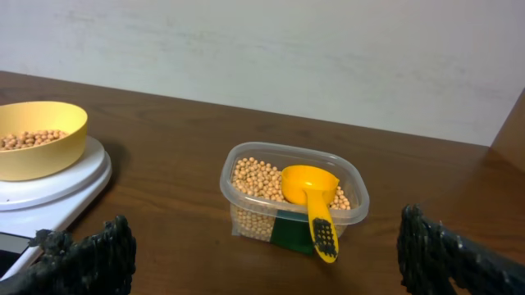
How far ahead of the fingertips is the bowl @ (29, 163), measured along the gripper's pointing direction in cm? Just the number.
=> 15.4
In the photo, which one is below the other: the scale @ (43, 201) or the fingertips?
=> The fingertips.
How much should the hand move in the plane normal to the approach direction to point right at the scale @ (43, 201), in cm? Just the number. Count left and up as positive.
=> (22.0, -9.1)
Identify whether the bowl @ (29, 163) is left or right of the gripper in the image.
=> left
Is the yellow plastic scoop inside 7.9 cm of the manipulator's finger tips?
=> Nope.
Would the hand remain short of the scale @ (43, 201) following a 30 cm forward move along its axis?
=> Nope.
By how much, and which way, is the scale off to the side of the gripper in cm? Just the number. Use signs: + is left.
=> 22.0
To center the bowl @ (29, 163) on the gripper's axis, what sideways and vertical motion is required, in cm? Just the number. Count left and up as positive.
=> (22.6, -5.1)
